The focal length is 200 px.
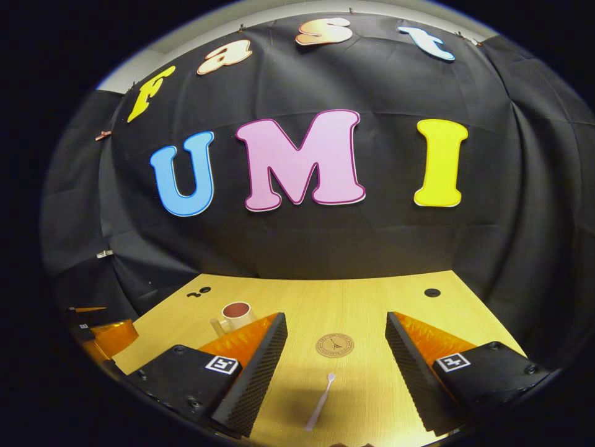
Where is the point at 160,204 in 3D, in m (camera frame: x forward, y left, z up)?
(0.674, 0.562, 0.090)

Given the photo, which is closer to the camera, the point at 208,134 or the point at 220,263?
the point at 208,134

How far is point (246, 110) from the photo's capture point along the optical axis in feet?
1.69

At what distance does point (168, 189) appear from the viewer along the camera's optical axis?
2.090 ft

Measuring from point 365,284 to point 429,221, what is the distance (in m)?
0.33

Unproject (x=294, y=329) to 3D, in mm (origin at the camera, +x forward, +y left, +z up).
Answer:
(463, 18, -314)

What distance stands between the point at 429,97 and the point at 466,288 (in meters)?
0.72

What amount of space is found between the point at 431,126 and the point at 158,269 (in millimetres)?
1266

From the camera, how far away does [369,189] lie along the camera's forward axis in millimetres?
545

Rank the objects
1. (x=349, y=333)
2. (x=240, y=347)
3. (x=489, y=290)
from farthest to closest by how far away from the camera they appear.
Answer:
(x=489, y=290)
(x=349, y=333)
(x=240, y=347)

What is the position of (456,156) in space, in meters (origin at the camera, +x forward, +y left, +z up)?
(0.433, -0.468, 0.242)

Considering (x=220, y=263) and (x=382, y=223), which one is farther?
(x=220, y=263)

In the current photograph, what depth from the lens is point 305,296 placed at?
24.40 inches

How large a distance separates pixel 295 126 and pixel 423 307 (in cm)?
69.4

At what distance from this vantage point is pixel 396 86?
40.9 centimetres

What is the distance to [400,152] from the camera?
48.7cm

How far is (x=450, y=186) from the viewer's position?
47.5 centimetres

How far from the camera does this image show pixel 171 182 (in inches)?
24.68

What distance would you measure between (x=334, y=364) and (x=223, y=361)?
1.241ft

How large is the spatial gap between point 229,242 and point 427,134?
0.77 meters

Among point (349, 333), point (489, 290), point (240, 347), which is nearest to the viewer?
point (240, 347)

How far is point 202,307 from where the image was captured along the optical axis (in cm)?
59.2

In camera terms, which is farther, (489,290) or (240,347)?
(489,290)
